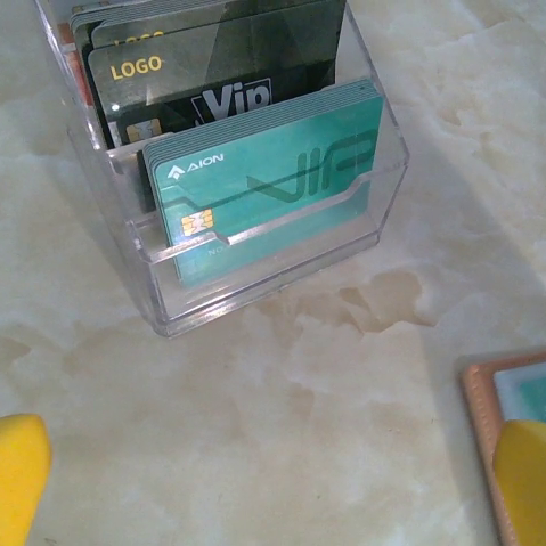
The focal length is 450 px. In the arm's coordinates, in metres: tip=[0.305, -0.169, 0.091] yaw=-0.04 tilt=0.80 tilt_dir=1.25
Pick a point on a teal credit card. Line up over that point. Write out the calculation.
Teal credit card: pixel (228, 176)
Spot straight below the gripper: (214, 430)
Gap right in the picture ≈ -0.006 m, ignoring height (the point only appears right of the landing spot because of the viewpoint)
Gap up in the picture ≈ 0.079 m
Picture right, in the arm's axes = (cos(yaw), sin(yaw)) = (cos(-0.04), sin(-0.04)) = (0.999, -0.040)
Picture up, in the arm's axes = (-sin(yaw), cos(yaw)) = (0.040, 0.999)
Move = gap right × picture right + gap up × picture up = -0.006 × (0.999, -0.040) + 0.079 × (0.040, 0.999) = (-0.003, 0.079) m
Goal = tip + move = (0.305, -0.169) + (-0.003, 0.079) = (0.302, -0.090) m
Length of the move = √((-0.003)² + 0.079²) = 0.079 m
Lined up to begin with (within 0.02 m)? 0.079 ≥ 0.02, so no
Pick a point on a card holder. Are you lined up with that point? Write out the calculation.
Card holder: pixel (182, 287)
Spot straight below the gripper: (214, 430)
Gap right in the picture ≈ -0.016 m
Gap up in the picture ≈ 0.049 m
Picture right, in the arm's axes = (cos(yaw), sin(yaw)) = (cos(-0.04), sin(-0.04)) = (0.999, -0.040)
Picture up, in the arm's axes = (-sin(yaw), cos(yaw)) = (0.040, 0.999)
Move = gap right × picture right + gap up × picture up = -0.016 × (0.999, -0.040) + 0.049 × (0.040, 0.999) = (-0.014, 0.050) m
Goal = tip + move = (0.305, -0.169) + (-0.014, 0.050) = (0.291, -0.119) m
Length of the move = √((-0.014)² + 0.050²) = 0.052 m
Lined up (within 0.02 m)? 0.052 ≥ 0.02, so no
